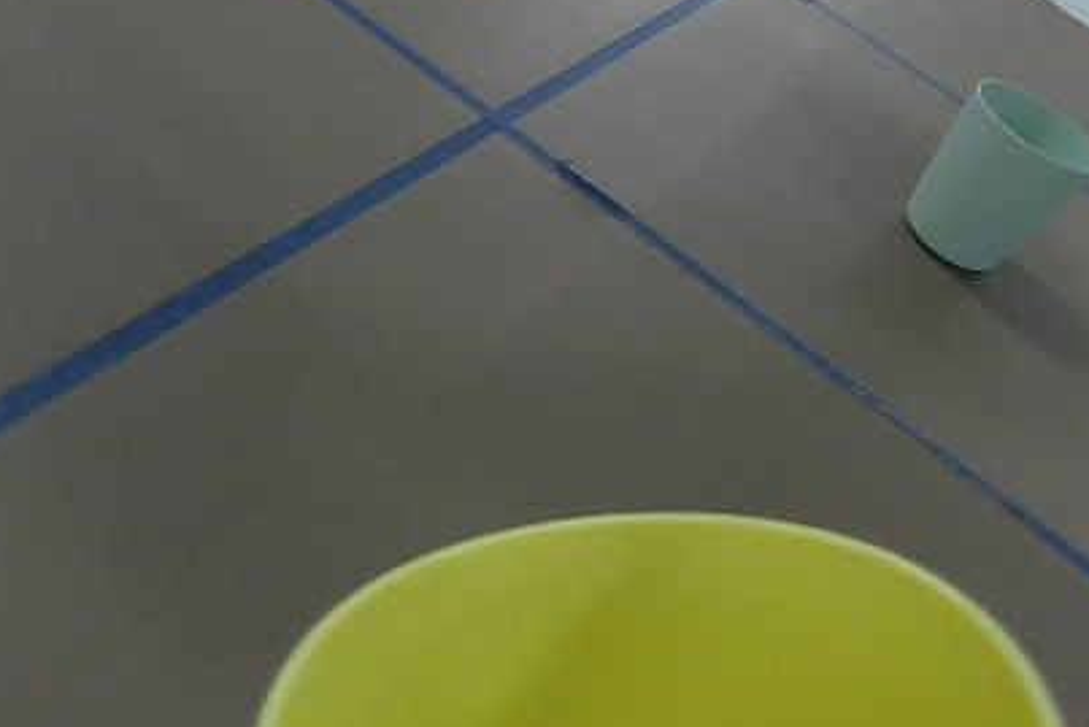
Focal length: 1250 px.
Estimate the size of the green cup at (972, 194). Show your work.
Actual size ≈ 10.5 cm
Endpoints: (924, 243), (1056, 112)
Apparent size = sqrt((1056 - 924)^2 + (243 - 112)^2) = 186 px
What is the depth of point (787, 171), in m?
0.683
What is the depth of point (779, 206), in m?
0.648
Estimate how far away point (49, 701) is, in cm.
29.6
